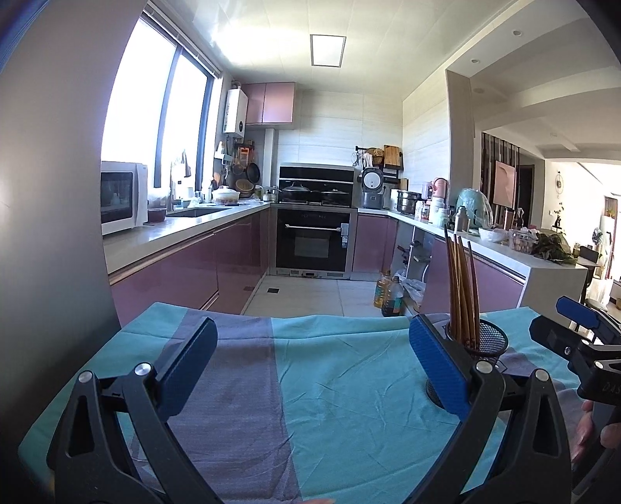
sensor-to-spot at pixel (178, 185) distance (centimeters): 142
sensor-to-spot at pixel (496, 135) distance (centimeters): 247
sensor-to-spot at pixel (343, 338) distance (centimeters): 35
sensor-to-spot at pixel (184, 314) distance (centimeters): 39
